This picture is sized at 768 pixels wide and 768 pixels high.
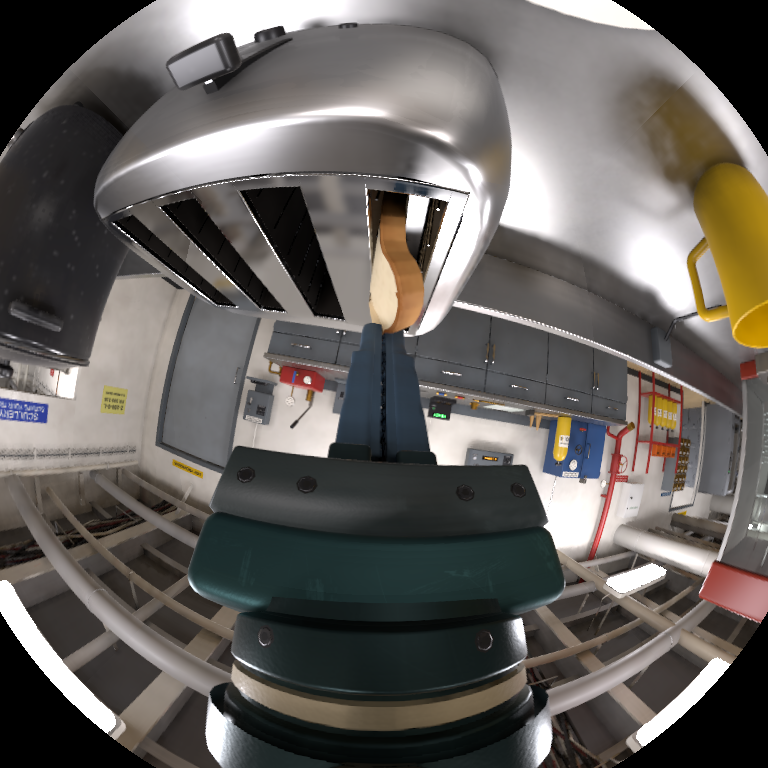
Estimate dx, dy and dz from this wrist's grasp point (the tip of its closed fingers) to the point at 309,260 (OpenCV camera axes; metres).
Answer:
(-0.062, -0.075, 0.040)

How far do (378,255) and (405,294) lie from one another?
1.22 inches

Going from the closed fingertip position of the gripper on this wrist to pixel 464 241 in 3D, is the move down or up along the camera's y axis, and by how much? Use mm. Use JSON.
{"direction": "up", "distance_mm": 38}

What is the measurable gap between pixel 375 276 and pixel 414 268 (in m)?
0.029

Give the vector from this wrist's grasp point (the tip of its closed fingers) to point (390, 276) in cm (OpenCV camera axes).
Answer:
(0.4, -2.1, -4.6)

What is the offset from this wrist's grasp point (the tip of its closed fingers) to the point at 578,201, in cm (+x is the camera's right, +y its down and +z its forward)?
(23.0, -18.5, 4.0)

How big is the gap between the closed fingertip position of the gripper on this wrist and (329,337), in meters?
1.809

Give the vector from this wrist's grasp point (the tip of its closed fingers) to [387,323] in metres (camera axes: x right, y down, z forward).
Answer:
(0.003, -0.003, -0.024)

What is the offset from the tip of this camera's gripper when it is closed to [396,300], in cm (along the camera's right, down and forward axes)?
(0.7, -0.9, -4.3)

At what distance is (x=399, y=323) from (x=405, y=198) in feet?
0.234

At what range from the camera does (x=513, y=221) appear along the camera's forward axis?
0.925ft

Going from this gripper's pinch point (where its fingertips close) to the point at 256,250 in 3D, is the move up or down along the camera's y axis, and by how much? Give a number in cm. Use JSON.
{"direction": "up", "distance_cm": 5.5}

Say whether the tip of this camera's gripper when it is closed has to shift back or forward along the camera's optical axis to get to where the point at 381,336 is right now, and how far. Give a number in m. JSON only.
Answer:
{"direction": "back", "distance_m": 0.020}

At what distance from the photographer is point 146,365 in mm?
2398

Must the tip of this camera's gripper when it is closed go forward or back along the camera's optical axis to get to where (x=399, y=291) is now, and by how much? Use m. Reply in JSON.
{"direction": "back", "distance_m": 0.049}

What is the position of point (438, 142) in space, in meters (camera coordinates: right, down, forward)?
(0.018, -0.080, 0.062)

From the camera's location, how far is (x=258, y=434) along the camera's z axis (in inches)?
96.39

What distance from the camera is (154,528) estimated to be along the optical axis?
5.231 ft

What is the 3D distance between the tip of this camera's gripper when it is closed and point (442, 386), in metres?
1.729

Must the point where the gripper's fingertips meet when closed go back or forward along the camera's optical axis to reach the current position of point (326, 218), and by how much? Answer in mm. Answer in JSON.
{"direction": "back", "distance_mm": 56}
